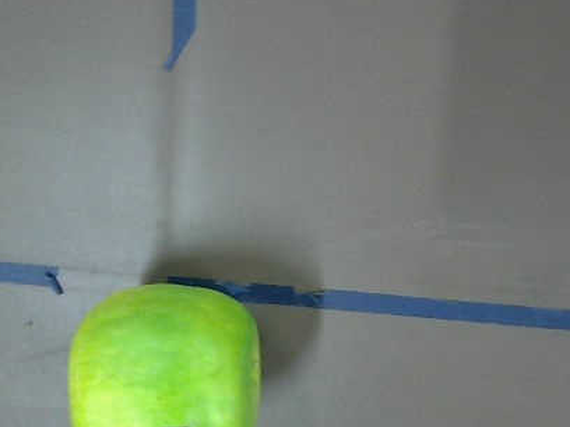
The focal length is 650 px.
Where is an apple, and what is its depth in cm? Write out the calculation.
Pixel: (165, 359)
Edges: (68, 390), (259, 375)
Size in pixels = sqrt((259 - 68)^2 + (390 - 375)^2) = 192 px
Actual size: about 7.2 cm
Depth = focal length * actual size / size in pixels = 650 * 7.2 / 192 = 24.4 cm
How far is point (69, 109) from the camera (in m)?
0.286
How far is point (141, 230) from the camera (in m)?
0.298
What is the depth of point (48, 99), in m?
0.286
